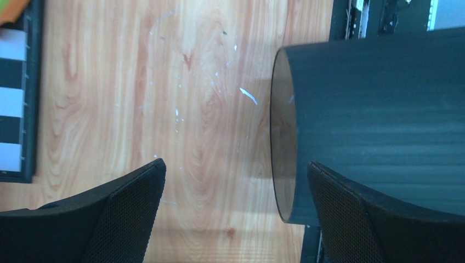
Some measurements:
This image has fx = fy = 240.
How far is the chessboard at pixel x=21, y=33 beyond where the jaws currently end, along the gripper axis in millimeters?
roughly 200 mm
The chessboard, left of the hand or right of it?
left
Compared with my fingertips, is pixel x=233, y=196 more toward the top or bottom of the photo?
bottom
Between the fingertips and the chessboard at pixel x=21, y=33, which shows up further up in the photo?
the chessboard at pixel x=21, y=33
